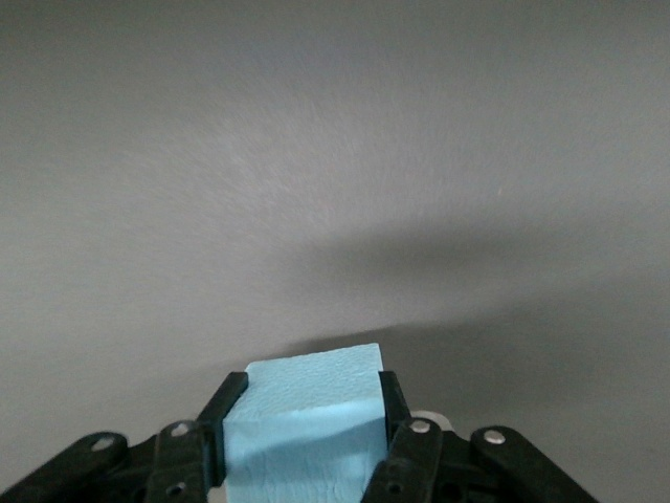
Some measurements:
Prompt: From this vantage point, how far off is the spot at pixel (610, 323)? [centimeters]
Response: 21.1

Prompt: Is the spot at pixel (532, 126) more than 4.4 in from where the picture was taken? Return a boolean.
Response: true

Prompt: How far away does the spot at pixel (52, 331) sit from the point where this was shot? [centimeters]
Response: 22.5

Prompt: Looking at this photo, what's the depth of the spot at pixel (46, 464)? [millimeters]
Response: 100

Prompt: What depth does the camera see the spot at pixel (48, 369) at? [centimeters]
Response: 22.7

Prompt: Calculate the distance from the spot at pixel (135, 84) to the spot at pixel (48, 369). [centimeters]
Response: 16.5

